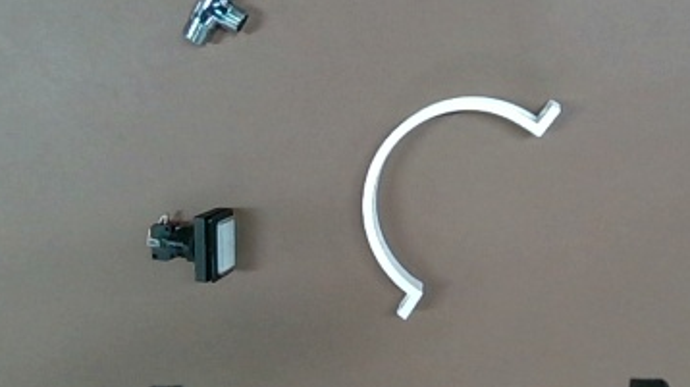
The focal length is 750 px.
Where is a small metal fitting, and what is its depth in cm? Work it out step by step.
Location: (214, 12)
Endpoints: (197, 2), (246, 22)
Span in pixels = sqrt((246 - 197)**2 + (22 - 2)**2) = 53 px
Real span ~ 3.8 cm
Depth = focal length * real span / span in pixels = 750 * 3.8 / 53 = 53.8 cm
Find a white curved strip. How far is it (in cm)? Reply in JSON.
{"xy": [536, 126], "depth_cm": 54.6}
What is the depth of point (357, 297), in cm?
58.2
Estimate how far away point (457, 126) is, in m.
0.568
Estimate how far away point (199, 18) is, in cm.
55.0
